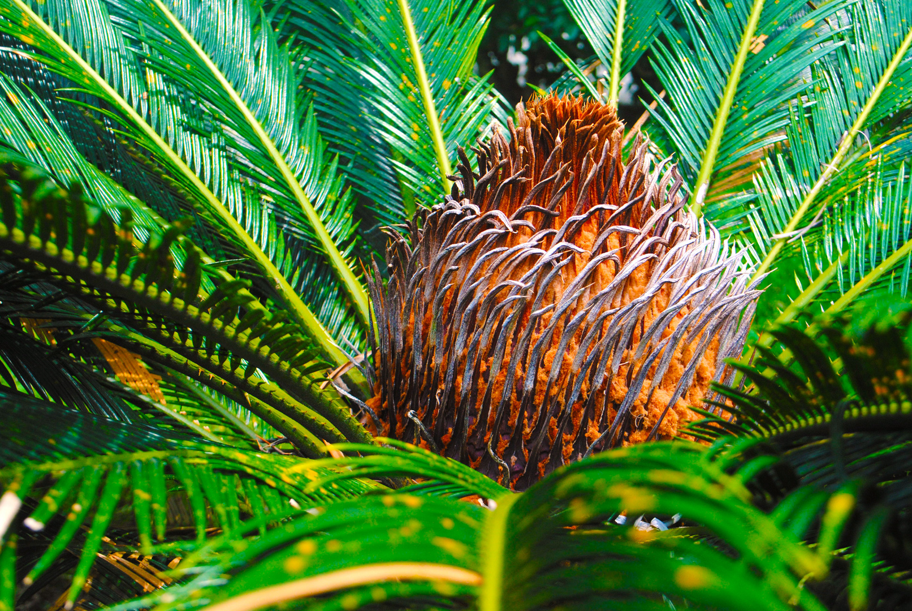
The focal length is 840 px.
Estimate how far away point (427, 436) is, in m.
0.77
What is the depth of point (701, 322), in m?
0.78
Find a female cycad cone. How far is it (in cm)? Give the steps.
Pixel: (553, 302)
Edges: (384, 434), (682, 193)
Span in pixels = √((682 − 384)² + (434 − 193)²) = 383 px
Physical span ≈ 36.0 cm
Distance = focal length × physical span ÷ span in pixels = 840 × 36.0 ÷ 383 = 79.0 cm
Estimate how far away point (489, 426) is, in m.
0.77
